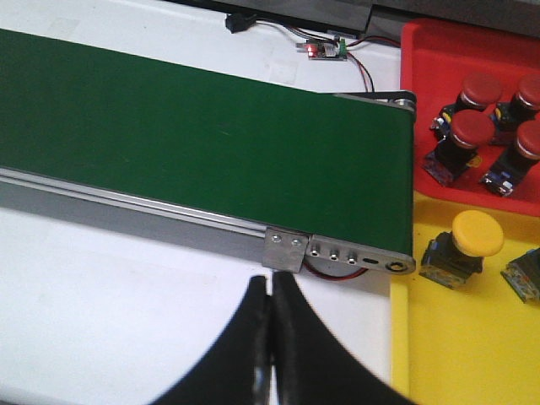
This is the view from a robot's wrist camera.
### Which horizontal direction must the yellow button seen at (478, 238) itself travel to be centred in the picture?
left

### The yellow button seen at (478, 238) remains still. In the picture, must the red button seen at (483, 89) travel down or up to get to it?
down

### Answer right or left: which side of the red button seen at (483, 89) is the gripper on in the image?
left

